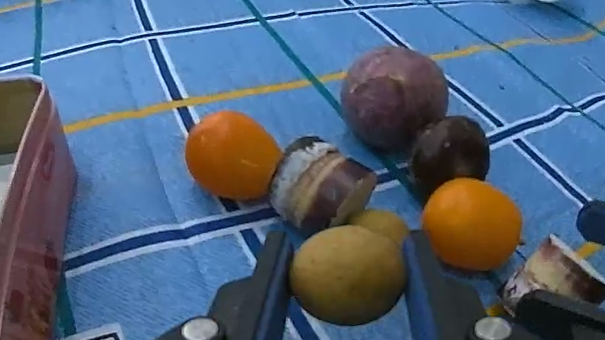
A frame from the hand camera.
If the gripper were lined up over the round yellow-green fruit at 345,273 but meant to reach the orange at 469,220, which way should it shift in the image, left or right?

right

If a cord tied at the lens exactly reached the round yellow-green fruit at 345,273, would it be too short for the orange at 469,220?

yes

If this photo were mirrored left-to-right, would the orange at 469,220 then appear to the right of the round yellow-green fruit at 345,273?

no

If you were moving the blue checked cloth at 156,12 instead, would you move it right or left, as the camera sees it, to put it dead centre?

right

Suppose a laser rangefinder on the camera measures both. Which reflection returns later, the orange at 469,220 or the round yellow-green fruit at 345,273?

the orange

